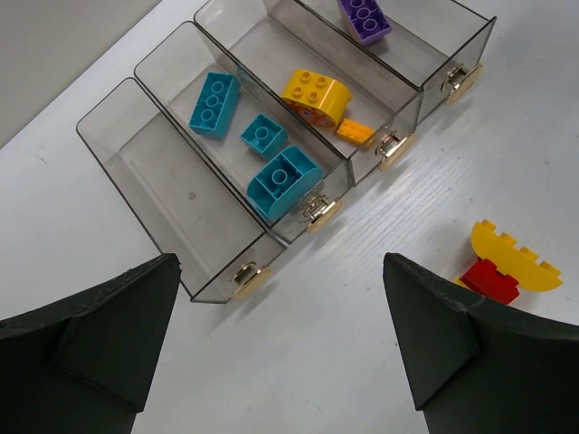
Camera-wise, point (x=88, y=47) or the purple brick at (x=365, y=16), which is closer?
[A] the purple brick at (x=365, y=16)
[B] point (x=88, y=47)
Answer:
[A] the purple brick at (x=365, y=16)
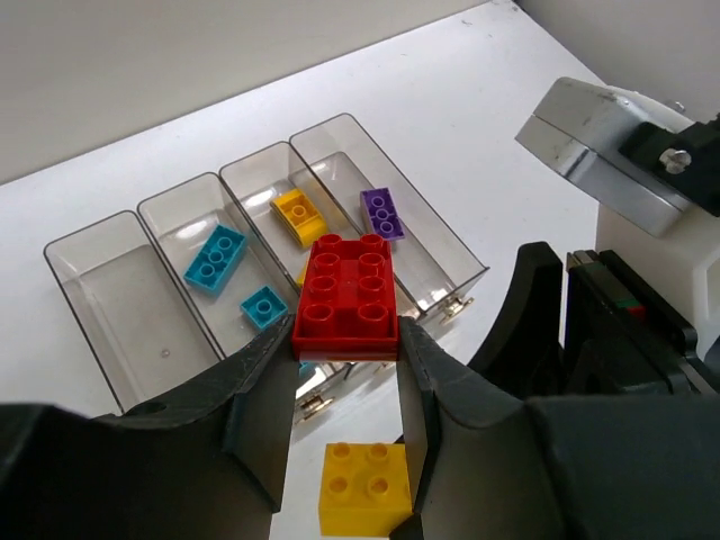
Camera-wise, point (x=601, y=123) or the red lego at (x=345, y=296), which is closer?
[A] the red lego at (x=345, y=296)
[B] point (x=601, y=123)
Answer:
[B] point (x=601, y=123)
